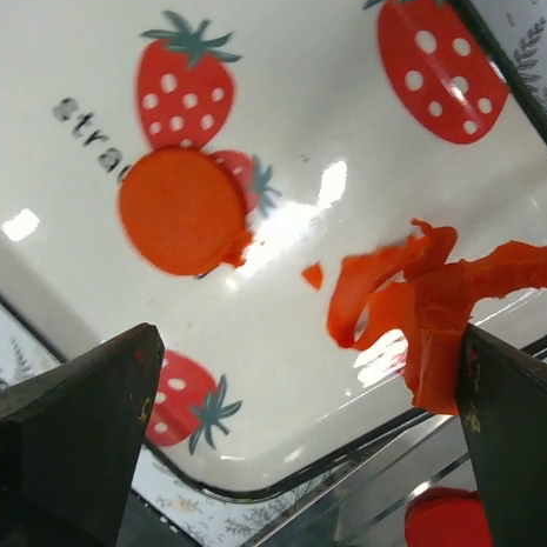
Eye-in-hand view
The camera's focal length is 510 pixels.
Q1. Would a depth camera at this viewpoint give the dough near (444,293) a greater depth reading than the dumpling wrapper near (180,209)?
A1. no

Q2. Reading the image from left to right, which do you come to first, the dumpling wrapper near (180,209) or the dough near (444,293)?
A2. the dumpling wrapper

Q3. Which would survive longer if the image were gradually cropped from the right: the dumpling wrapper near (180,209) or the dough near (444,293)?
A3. the dumpling wrapper

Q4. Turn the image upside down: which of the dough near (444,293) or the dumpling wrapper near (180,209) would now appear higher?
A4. the dough

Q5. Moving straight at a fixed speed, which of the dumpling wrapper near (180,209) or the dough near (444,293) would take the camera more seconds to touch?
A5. the dumpling wrapper

